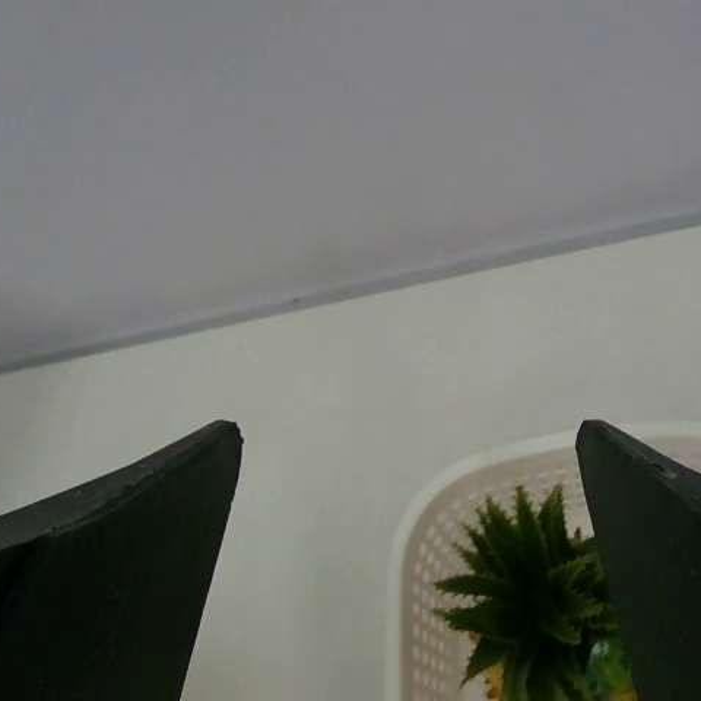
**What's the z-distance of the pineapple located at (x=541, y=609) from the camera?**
23.0cm

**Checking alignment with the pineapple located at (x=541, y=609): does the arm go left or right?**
right

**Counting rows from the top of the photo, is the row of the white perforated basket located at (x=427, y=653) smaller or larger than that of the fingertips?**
larger

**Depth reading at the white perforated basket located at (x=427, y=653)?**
32.7cm

